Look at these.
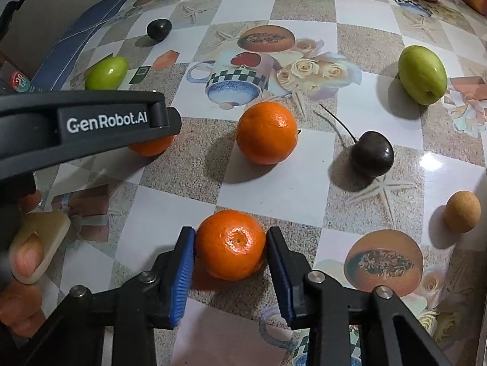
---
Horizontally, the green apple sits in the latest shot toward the left.
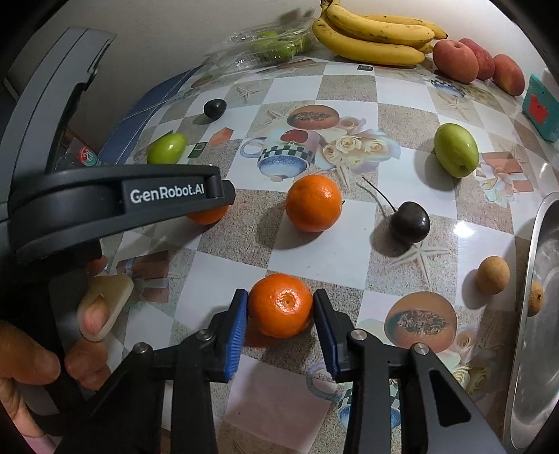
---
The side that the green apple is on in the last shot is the left.
